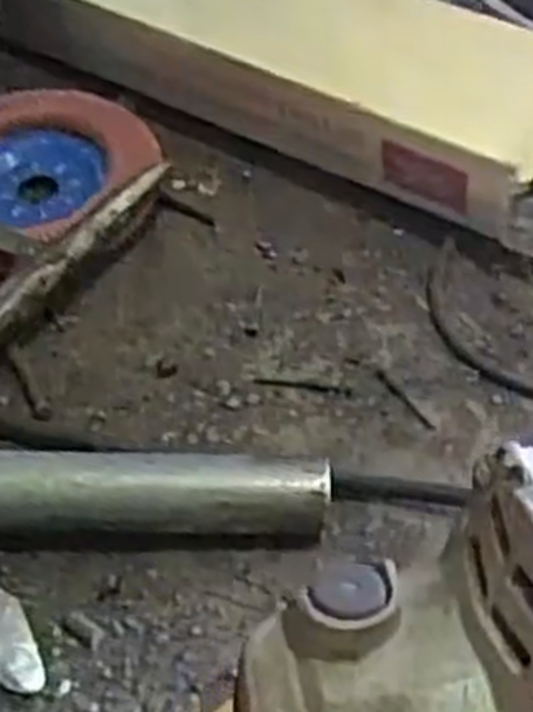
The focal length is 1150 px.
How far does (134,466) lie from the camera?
335 millimetres

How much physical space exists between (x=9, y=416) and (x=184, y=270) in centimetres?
8.7

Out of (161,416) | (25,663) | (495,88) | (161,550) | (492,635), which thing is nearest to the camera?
(492,635)

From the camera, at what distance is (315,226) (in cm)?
44.5

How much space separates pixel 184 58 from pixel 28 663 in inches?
9.90

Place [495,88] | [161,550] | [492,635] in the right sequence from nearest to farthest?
[492,635] → [161,550] → [495,88]

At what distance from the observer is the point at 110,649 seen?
0.316m

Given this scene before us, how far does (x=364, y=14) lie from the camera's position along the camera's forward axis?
45.9cm

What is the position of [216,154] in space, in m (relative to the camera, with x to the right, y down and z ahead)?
(-0.020, -0.080, 0.473)

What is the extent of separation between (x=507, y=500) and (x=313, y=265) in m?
0.228

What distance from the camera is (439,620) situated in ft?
0.713

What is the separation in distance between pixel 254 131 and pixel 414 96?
0.239 feet

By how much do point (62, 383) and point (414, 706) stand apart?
0.212 metres

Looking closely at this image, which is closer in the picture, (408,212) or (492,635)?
(492,635)

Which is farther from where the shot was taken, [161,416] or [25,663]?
[161,416]

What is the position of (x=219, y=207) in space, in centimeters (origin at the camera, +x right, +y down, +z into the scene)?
(-1.8, -5.6, 45.2)

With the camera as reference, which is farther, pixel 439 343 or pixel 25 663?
pixel 439 343

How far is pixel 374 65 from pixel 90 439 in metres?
0.177

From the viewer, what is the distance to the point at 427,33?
450 mm

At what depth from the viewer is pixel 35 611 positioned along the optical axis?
325mm

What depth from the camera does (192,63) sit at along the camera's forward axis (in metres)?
0.461

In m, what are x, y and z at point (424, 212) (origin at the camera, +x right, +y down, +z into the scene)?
(0.060, -0.054, 0.436)

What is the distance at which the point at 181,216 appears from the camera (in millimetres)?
446
